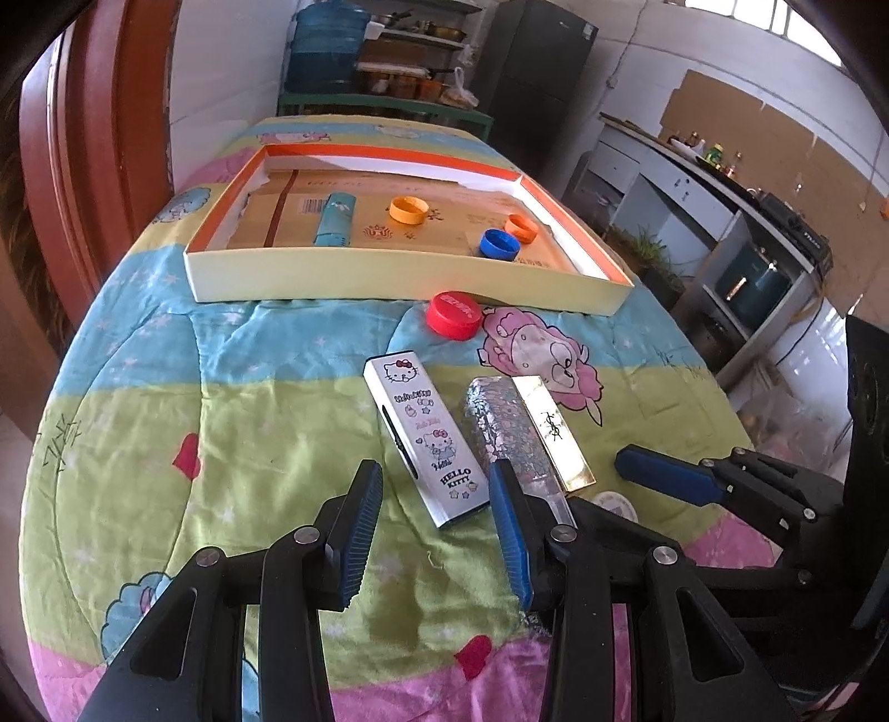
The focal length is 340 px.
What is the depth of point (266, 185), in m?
0.258
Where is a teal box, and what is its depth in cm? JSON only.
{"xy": [334, 220], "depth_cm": 20.9}
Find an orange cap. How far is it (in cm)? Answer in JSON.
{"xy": [523, 228], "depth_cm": 29.1}
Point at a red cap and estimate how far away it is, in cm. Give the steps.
Pixel: (453, 315)
Edge pixels: (428, 307), (481, 323)
Size in the image = sqrt((481 - 428)^2 + (323 - 307)^2) = 55 px
Physical size: about 3.0 cm
Depth = focal length * physical size / size in the image = 340 * 3.0 / 55 = 18.5 cm
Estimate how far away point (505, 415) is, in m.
0.139
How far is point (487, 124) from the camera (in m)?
1.054
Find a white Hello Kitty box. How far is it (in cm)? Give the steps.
Pixel: (425, 434)
Edge pixels: (398, 447), (453, 419)
Size in the image = sqrt((453 - 398)^2 + (447 - 419)^2) = 62 px
Physical size: about 2.6 cm
Depth = focal length * physical size / size in the image = 340 * 2.6 / 62 = 14.3 cm
